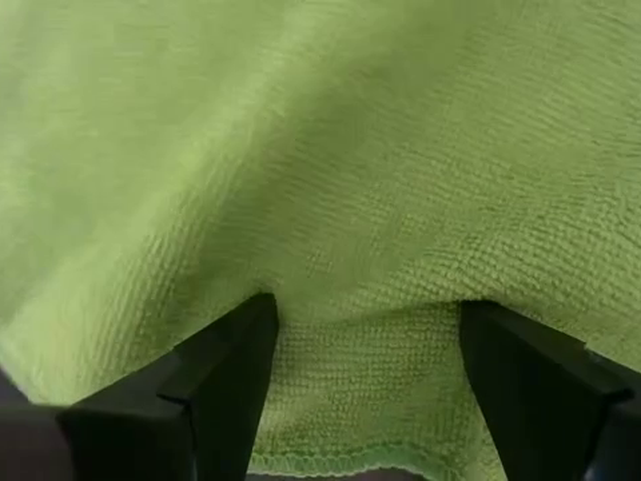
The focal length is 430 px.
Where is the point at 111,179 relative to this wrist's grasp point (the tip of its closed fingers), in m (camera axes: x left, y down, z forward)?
(0.067, -0.036, 0.005)

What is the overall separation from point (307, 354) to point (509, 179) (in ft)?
0.21

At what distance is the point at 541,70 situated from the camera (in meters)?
0.10

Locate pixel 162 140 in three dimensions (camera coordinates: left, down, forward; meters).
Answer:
(0.040, -0.025, 0.111)

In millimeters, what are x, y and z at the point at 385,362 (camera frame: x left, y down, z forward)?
(-16, 30, 105)

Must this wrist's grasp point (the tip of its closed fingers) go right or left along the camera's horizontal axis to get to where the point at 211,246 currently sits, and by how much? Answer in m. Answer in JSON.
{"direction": "left", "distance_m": 0.039}

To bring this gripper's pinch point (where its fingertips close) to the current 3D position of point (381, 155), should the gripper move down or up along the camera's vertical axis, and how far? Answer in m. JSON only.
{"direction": "up", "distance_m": 0.040}

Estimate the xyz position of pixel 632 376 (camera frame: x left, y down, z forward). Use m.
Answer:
(-0.047, 0.021, 0.064)

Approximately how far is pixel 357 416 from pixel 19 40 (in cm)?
13.4

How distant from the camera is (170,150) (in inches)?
4.32

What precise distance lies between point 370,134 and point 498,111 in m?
0.03

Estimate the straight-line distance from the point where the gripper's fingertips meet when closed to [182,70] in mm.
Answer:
80

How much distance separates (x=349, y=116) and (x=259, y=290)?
0.05 metres

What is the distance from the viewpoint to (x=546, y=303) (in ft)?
0.31

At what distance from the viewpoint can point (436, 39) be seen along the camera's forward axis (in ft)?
0.32

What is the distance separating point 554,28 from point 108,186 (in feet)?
0.38

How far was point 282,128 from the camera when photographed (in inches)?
3.90

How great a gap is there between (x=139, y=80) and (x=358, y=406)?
10.1cm

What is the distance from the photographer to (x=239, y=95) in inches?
4.08

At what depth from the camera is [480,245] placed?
0.318 feet

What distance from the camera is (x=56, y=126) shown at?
11.8cm

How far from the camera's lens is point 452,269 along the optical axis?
0.321 feet
